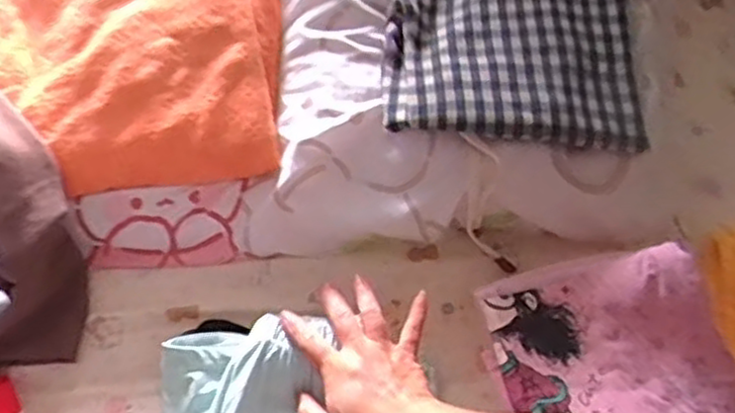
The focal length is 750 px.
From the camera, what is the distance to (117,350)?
641 millimetres

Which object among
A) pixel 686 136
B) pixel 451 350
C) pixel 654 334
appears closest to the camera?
pixel 654 334

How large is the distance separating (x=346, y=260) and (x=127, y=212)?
204mm

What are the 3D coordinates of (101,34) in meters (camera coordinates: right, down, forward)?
(-0.242, -0.157, 0.667)

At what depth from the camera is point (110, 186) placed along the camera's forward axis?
0.660m

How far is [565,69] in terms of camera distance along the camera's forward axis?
2.202ft

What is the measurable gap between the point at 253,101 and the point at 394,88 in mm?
127

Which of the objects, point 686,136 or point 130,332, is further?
point 686,136

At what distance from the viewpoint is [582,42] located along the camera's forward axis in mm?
688

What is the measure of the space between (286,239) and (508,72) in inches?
9.71

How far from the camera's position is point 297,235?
0.674 m

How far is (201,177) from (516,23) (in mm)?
322

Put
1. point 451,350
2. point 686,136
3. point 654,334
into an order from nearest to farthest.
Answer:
point 654,334 → point 451,350 → point 686,136

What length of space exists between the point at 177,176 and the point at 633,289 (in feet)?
1.313

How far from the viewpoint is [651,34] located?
31.98 inches

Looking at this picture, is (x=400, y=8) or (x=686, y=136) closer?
(x=400, y=8)

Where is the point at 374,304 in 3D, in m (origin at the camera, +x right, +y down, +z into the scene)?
(0.006, 0.082, 0.626)

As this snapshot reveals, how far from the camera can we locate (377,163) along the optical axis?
0.657 metres

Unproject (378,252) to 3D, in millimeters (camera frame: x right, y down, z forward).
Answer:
(10, 42, 690)

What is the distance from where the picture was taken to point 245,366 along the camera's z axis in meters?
0.601

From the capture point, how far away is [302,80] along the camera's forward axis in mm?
694

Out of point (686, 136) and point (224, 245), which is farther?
point (686, 136)

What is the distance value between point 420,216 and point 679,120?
314 mm
